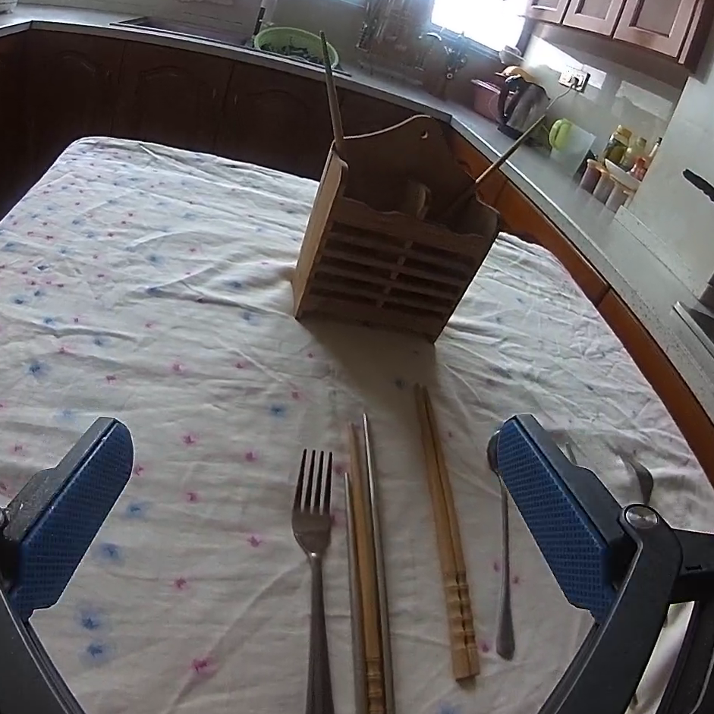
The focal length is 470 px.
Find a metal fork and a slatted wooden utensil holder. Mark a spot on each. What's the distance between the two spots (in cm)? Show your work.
Metal fork: at (314, 486), depth: about 27.2 cm
Slatted wooden utensil holder: at (394, 246), depth: about 37.4 cm
Difference in the image plane: about 16.9 cm
Depth difference = 37.4 - 27.2 = 10.2 cm
Straight-line distance = sqrt(difference in the image plane^2 + depth difference^2) = sqrt(16.9^2 + 10.2^2) = 19.7 cm
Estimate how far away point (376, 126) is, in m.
1.444
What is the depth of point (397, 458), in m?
0.310
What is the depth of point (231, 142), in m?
1.459
